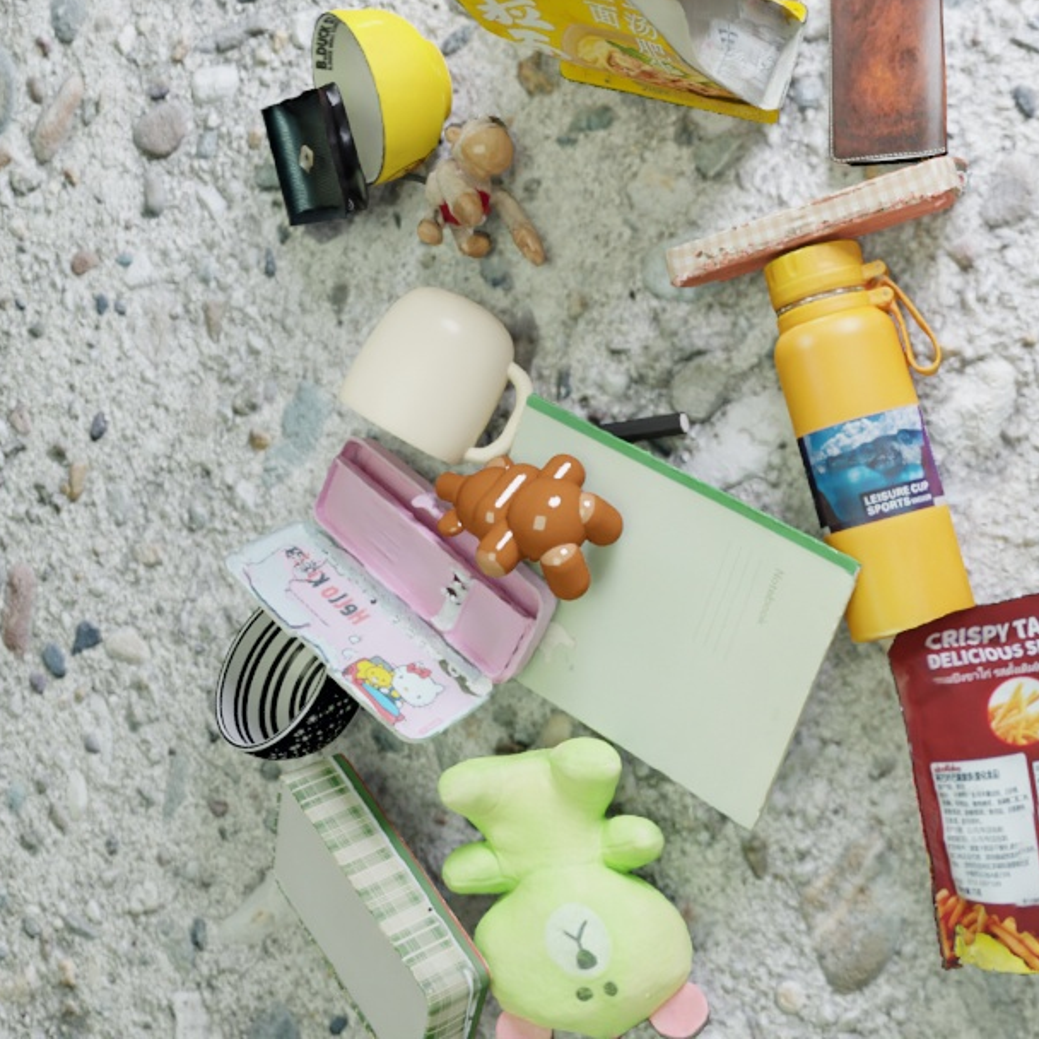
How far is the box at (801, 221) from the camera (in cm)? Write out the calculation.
Opposite edges: (668, 271), (964, 174)
Physical span ≈ 18.8 cm
Span in the image = √((964 − 668)² + (271 − 174)²) = 311 px
Focal length ≈ 1570 px
Distance from the camera = focal length × physical span ÷ span in the image = 1570 × 18.8 ÷ 311 = 94.9 cm
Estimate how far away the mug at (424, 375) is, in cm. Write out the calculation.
Opposite edges: (369, 334), (521, 421)
Physical span ≈ 11.6 cm
Span in the image = √((521 − 369)² + (421 − 334)²) = 175 px
Distance from the camera = focal length × physical span ÷ span in the image = 1570 × 11.6 ÷ 175 = 104.1 cm
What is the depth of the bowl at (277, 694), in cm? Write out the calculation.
Opposite edges: (229, 648), (335, 739)
Physical span ≈ 9.7 cm
Span in the image = √((335 − 229)² + (739 − 648)²) = 140 px
Distance from the camera = focal length × physical span ÷ span in the image = 1570 × 9.7 ÷ 140 = 108.8 cm
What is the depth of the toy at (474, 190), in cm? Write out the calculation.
Opposite edges: (482, 117), (482, 258)
Physical span ≈ 9.5 cm
Span in the image = 258 − 117 = 141 px
Distance from the camera = focal length × physical span ÷ span in the image = 1570 × 9.5 ÷ 141 = 105.8 cm
